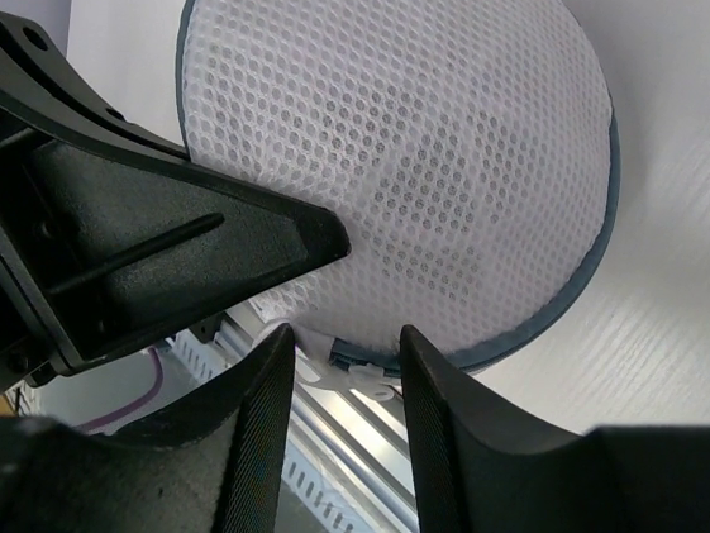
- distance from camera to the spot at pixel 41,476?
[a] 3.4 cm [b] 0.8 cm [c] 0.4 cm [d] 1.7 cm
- a
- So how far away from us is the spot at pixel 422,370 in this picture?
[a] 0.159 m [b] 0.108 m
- b
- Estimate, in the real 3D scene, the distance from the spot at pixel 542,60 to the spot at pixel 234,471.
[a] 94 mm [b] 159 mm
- b
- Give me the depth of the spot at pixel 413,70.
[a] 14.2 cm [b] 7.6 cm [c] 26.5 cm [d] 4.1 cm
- a
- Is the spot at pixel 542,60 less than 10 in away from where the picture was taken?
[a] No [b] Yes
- b
